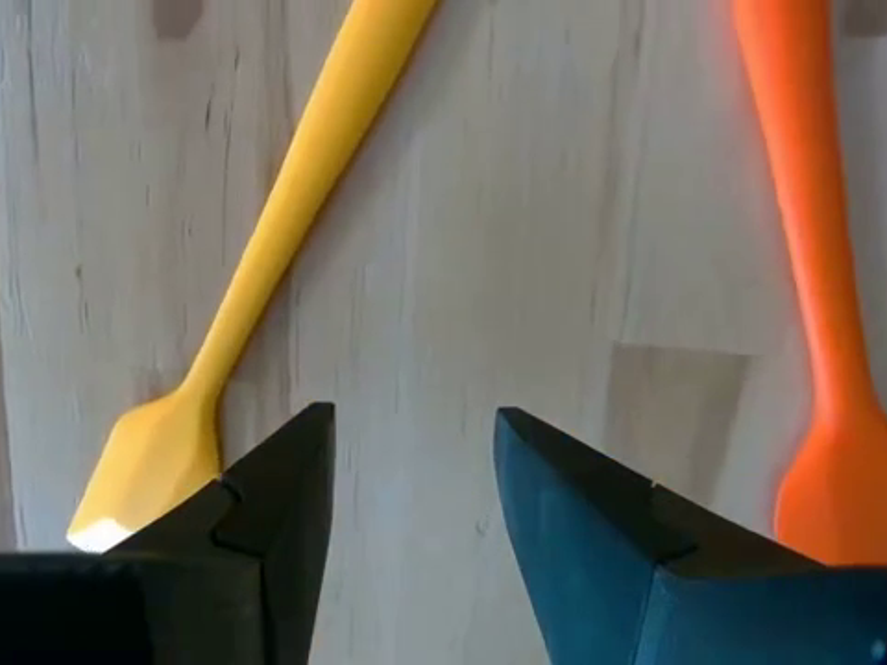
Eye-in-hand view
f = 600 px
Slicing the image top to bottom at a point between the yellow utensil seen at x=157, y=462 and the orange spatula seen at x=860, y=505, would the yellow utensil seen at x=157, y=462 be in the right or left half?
Left.
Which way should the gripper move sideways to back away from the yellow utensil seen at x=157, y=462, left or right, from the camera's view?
Right.
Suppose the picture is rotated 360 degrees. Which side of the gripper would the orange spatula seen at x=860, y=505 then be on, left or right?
Right.
